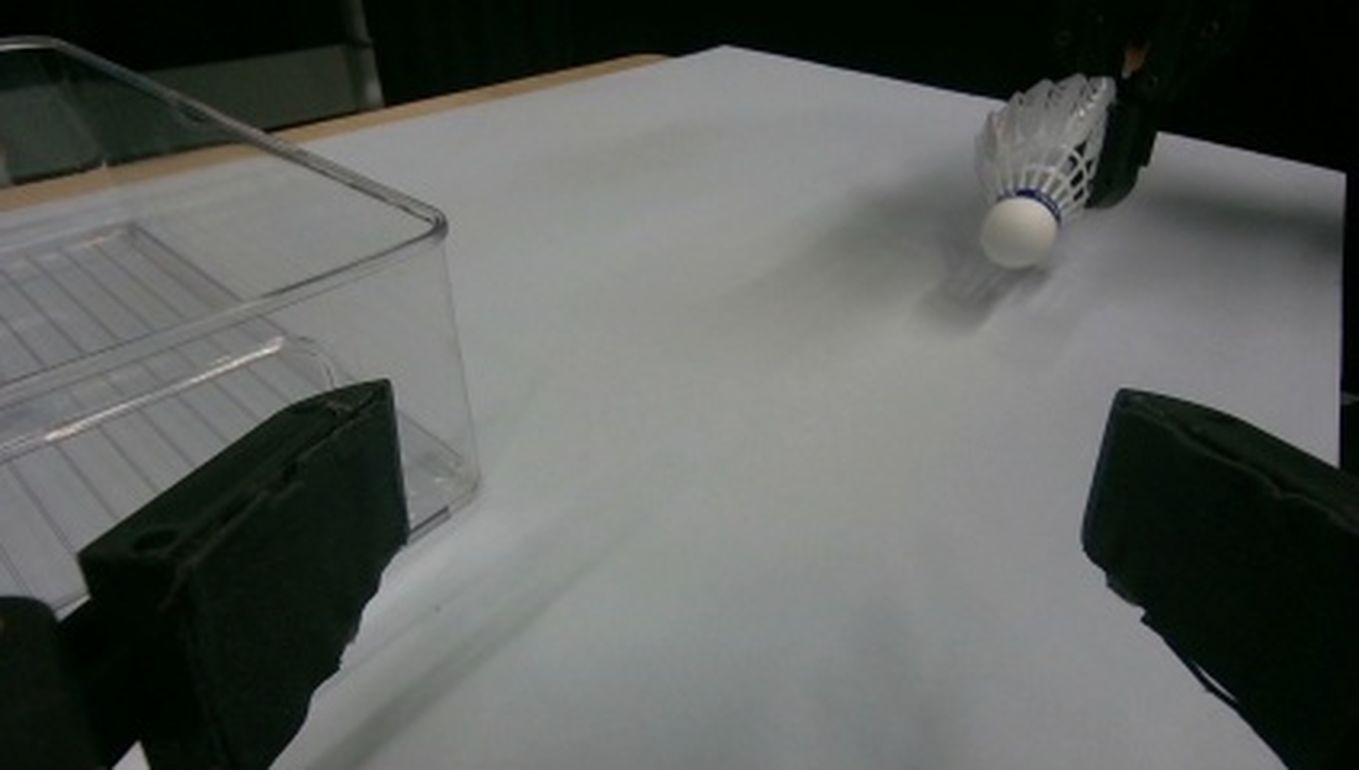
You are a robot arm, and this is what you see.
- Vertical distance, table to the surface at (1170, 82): 9 cm
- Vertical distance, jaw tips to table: 7 cm
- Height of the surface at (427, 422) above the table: 3 cm
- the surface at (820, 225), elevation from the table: 0 cm
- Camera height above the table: 14 cm
